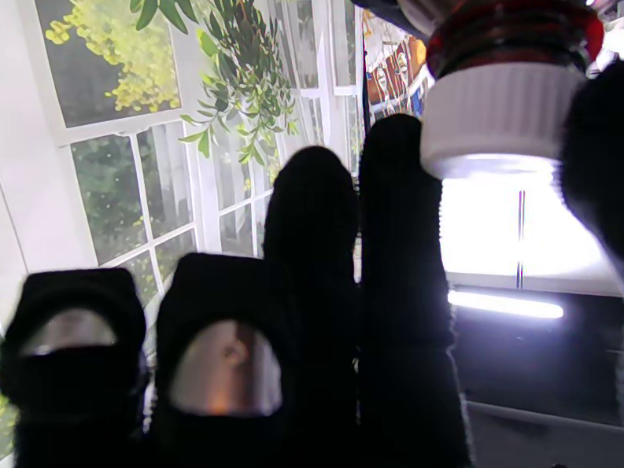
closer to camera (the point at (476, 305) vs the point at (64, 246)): The point at (64, 246).
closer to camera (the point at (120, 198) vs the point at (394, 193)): The point at (394, 193).
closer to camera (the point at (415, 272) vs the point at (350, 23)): The point at (415, 272).
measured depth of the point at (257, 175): 868mm.
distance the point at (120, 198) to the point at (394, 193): 530mm.
